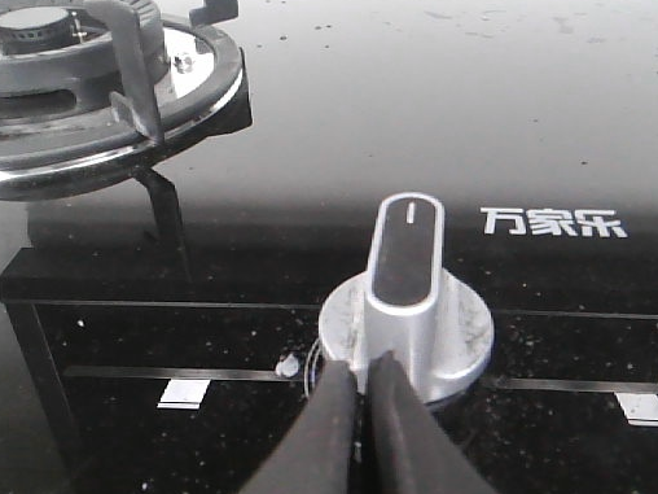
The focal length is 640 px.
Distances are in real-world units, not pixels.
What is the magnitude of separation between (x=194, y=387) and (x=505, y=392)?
0.266 feet

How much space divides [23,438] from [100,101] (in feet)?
0.600

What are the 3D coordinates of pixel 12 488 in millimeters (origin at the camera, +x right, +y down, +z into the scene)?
(-71, 54, 151)

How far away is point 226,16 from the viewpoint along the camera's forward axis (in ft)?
1.228

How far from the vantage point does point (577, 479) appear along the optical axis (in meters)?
0.143

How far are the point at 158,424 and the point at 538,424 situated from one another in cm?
9.3

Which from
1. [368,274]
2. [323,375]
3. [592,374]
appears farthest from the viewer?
[592,374]

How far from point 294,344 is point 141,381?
4.1 centimetres

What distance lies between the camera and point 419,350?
5.38 inches

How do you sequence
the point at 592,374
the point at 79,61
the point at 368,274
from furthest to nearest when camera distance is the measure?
the point at 79,61
the point at 592,374
the point at 368,274

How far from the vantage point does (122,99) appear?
276mm

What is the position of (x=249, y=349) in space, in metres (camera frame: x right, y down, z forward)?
(-0.022, 0.029, 0.182)

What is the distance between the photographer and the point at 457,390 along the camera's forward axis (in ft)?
0.484

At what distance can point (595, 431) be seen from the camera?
153mm

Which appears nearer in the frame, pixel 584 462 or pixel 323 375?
pixel 323 375

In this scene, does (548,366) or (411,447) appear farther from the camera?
(548,366)

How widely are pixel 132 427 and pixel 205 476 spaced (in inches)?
1.00

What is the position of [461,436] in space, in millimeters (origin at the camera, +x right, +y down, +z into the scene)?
(32, 45, 153)

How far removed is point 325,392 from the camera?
3.87 inches

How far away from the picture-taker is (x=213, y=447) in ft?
0.513

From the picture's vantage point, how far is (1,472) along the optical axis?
155 millimetres

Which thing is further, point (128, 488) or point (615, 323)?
point (615, 323)

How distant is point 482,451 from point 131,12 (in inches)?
7.28
